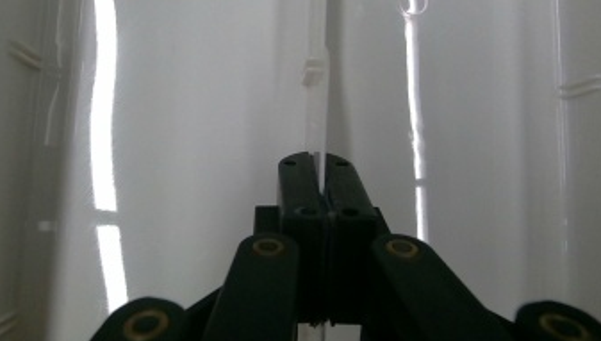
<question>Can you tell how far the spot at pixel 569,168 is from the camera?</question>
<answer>20.0 centimetres</answer>
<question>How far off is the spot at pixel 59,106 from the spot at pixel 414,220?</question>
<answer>17.9 centimetres</answer>
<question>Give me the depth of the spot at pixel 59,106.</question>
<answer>17.6 centimetres</answer>
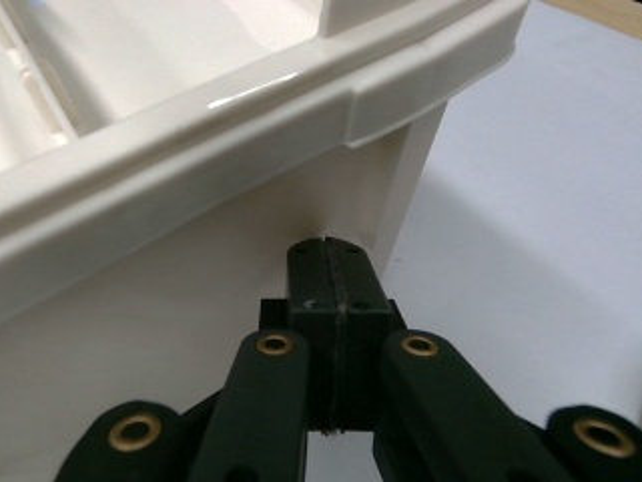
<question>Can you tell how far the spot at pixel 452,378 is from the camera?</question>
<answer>6.5 centimetres</answer>
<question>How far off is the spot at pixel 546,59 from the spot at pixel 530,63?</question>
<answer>1.2 centimetres</answer>
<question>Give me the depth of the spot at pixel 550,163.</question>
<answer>23.9 centimetres</answer>
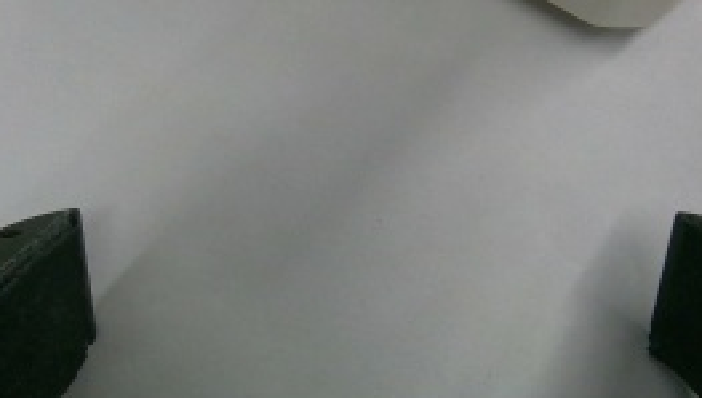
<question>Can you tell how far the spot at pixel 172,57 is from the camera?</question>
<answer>12.1 centimetres</answer>
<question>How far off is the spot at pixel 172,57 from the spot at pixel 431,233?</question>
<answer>6.5 centimetres</answer>
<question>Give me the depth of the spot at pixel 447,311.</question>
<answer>10.2 centimetres</answer>
